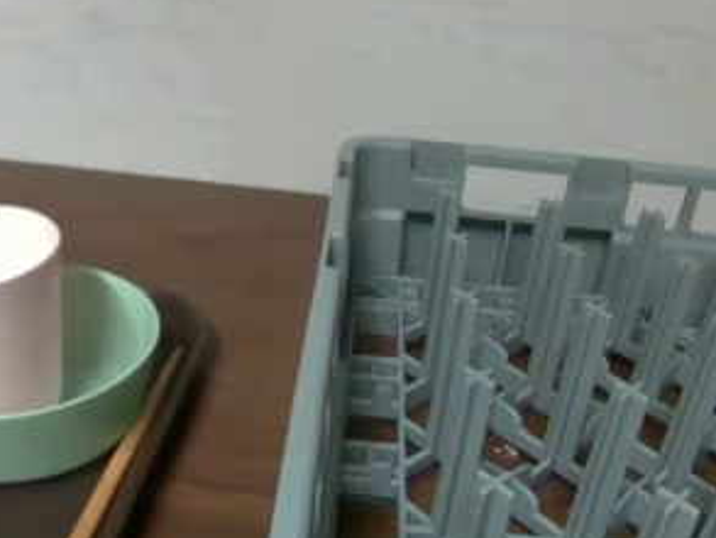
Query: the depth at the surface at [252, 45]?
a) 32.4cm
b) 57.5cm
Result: b)
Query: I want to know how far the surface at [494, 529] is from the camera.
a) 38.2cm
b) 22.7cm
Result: b)
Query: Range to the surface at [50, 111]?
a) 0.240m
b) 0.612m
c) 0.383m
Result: b)
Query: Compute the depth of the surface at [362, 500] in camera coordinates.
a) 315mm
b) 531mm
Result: a)
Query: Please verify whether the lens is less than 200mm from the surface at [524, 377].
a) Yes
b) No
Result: b)
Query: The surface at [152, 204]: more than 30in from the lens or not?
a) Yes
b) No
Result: b)
